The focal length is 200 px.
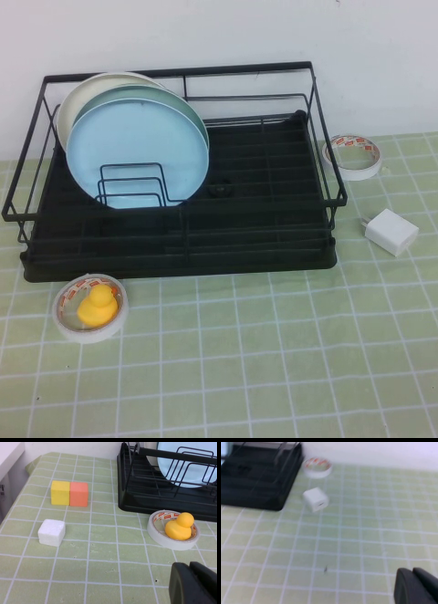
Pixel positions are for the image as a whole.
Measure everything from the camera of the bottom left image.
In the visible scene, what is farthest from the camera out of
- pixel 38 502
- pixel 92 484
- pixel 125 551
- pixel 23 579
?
pixel 92 484

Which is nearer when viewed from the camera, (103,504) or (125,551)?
(125,551)

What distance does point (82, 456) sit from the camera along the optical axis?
62.1 cm

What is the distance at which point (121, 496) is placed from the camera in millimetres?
432

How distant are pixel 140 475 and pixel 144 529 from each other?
182 mm

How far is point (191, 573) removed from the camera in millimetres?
96

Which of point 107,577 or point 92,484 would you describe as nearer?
point 107,577

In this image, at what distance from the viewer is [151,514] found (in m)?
0.43

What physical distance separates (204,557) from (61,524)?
0.25 meters

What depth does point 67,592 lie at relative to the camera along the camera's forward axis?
0.27 m

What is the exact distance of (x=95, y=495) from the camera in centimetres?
45.9

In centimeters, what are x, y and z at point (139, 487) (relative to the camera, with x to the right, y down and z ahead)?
(7.2, -8.7, 46.0)

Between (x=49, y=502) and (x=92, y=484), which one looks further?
(x=92, y=484)

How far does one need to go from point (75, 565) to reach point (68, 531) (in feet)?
0.25

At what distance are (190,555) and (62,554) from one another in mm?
212

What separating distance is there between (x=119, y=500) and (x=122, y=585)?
0.686ft

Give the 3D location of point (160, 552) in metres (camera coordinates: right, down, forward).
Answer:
(0.089, 0.045, 0.346)

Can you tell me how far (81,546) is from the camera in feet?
1.10

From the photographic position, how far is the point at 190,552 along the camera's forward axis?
1.159 ft

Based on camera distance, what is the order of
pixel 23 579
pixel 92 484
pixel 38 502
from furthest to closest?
pixel 92 484, pixel 38 502, pixel 23 579

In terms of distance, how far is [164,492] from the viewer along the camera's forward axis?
0.47 meters

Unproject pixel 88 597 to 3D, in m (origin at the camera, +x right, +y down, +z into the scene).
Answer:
(-0.025, 0.094, 0.267)

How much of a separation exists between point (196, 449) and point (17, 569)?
46.6 cm
